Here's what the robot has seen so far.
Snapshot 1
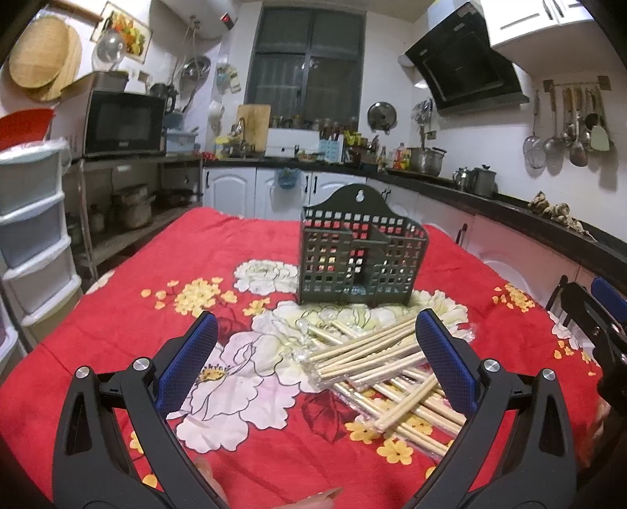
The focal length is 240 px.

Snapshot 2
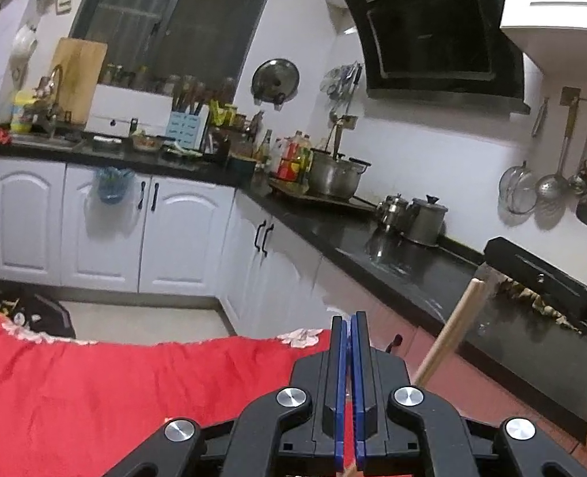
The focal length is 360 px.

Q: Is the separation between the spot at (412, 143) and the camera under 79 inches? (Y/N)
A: Y
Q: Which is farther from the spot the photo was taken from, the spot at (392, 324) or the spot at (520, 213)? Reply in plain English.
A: For the spot at (392, 324) versus the spot at (520, 213), the deeper object is the spot at (520, 213).
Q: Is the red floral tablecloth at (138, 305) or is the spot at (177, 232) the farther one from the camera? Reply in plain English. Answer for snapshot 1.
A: Of the red floral tablecloth at (138, 305) and the spot at (177, 232), the more remote from the camera is the spot at (177, 232).
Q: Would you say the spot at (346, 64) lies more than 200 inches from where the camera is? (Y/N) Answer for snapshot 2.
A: N
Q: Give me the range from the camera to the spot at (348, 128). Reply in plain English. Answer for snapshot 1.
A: The camera is separated from the spot at (348, 128) by 84.3 inches.
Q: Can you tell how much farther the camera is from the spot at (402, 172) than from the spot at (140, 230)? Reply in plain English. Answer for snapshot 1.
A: Relative to the spot at (140, 230), the spot at (402, 172) is further back by 12.5 inches.
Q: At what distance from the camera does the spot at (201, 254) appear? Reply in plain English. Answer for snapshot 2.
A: The spot at (201, 254) has a depth from the camera of 68.0 inches.
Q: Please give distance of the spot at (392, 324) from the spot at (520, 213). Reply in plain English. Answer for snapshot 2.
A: The direct distance between the spot at (392, 324) and the spot at (520, 213) works out to 25.5 inches.
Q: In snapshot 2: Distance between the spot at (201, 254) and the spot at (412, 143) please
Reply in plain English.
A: Measured in 3D, the distance from the spot at (201, 254) to the spot at (412, 143) is 44.4 inches.
